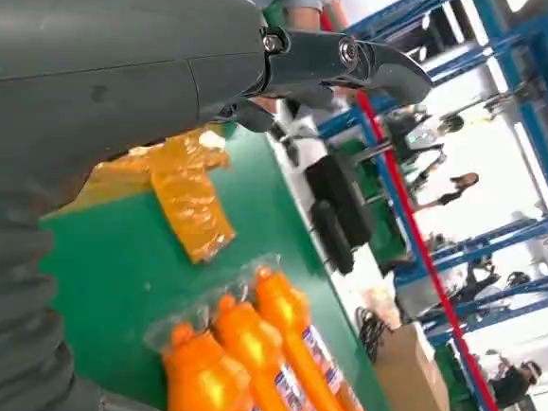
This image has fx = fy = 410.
viewer distance to the point at (112, 253) ... 392 mm
farther from camera (the point at (124, 238) vs the point at (167, 156)) ... the point at (167, 156)
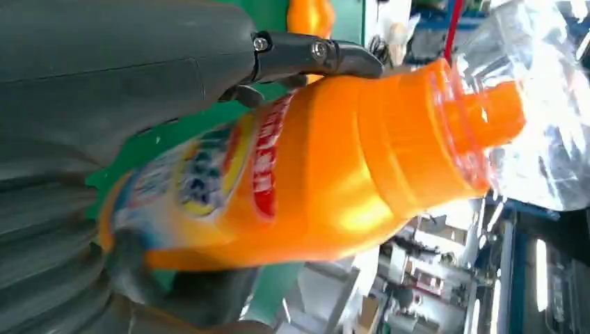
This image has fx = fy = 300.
viewer distance to the point at (107, 177) ... 285 mm
farther from camera (the point at (384, 50) vs the point at (296, 267)) ... the point at (384, 50)
